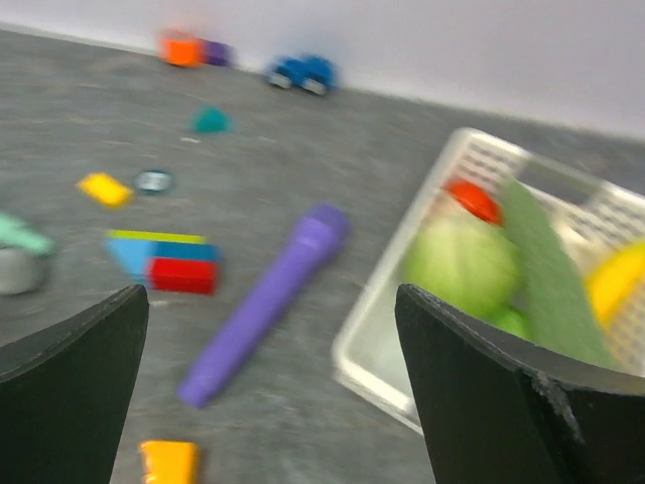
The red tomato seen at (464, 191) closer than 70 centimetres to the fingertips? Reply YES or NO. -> YES
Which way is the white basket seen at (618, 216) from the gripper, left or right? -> Pretty sure it's right.
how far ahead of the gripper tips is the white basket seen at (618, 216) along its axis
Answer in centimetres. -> About 20.3 centimetres.
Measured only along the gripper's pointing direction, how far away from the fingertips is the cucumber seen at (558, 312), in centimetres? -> Close to 9.7 centimetres.
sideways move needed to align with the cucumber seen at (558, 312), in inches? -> I'd say 9.1 inches to the right.
